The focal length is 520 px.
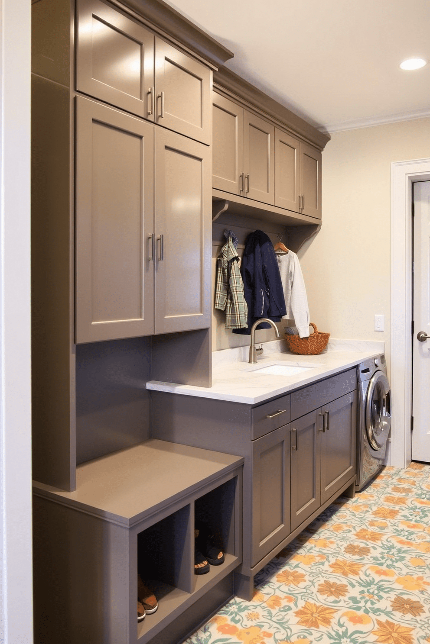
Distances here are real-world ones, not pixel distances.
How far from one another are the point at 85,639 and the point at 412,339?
3.03 meters

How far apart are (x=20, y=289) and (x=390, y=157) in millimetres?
3139

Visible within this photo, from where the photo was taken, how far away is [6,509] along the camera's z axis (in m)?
1.34

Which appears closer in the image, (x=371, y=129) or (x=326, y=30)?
(x=326, y=30)

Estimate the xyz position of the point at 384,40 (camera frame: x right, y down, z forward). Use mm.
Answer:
(844, -1403, 2576)

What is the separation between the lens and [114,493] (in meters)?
1.80

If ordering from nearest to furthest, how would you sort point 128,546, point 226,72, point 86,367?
point 128,546
point 86,367
point 226,72

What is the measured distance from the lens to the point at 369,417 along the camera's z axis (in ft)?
11.1

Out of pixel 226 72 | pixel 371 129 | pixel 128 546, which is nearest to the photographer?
pixel 128 546

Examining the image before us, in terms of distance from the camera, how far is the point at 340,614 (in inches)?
82.4

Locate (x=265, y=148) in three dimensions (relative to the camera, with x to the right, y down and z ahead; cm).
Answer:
(30, -105, 311)

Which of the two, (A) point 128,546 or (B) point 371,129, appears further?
(B) point 371,129

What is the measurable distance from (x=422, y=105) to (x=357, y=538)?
2.79 m

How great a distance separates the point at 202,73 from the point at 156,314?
1.13 meters

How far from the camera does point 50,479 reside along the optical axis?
1853 millimetres

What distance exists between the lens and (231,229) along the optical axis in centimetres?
326

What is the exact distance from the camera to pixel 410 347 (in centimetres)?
383

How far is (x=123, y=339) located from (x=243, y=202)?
3.63ft

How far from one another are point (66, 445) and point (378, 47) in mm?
2436

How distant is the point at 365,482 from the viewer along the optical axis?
11.2 feet

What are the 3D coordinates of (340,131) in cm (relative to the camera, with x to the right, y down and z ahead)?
(94, -143, 388)

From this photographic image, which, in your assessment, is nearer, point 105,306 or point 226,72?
point 105,306

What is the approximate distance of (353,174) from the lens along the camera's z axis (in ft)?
12.6
